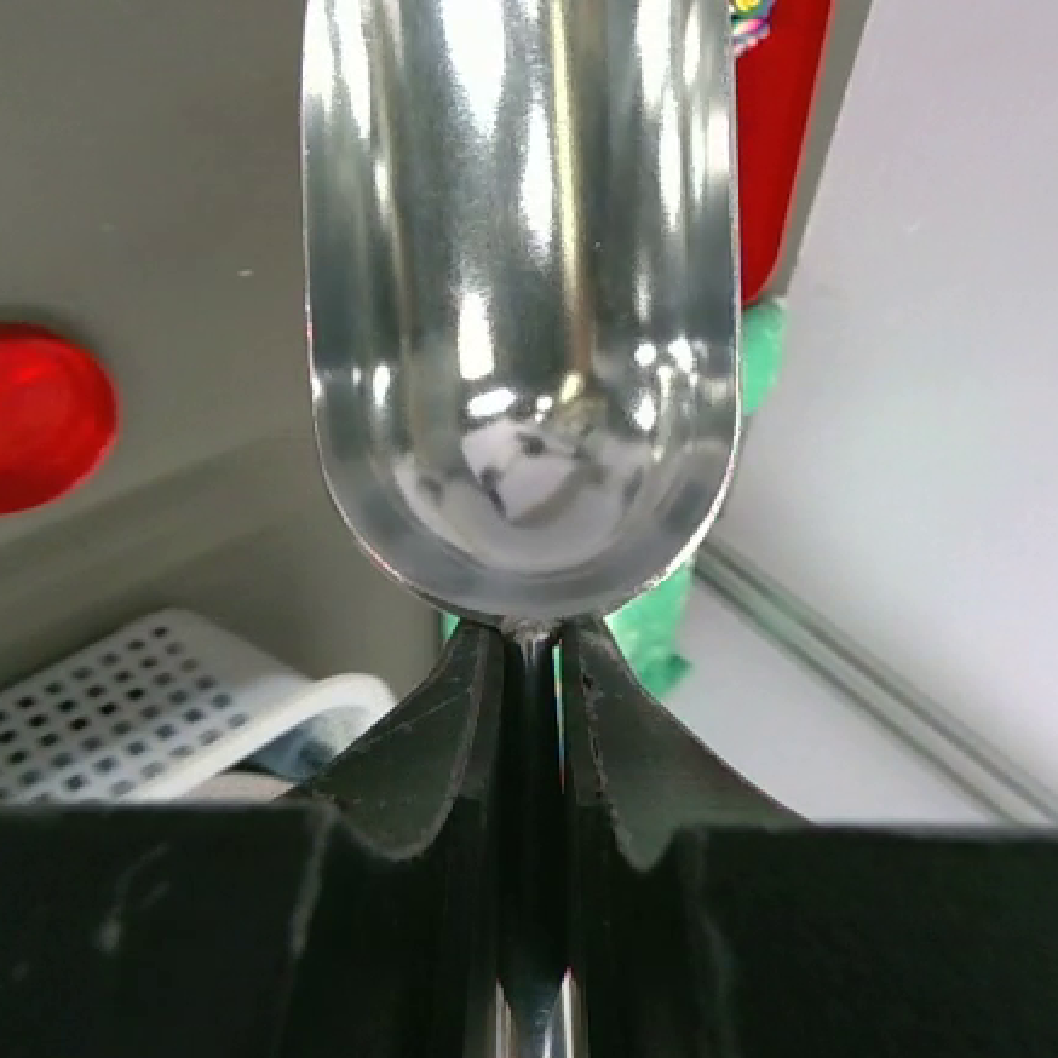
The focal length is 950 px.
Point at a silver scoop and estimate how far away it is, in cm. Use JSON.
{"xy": [519, 66], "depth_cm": 11.7}
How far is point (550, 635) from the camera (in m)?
0.124
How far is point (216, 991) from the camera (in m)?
0.030
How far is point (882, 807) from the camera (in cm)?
65.5
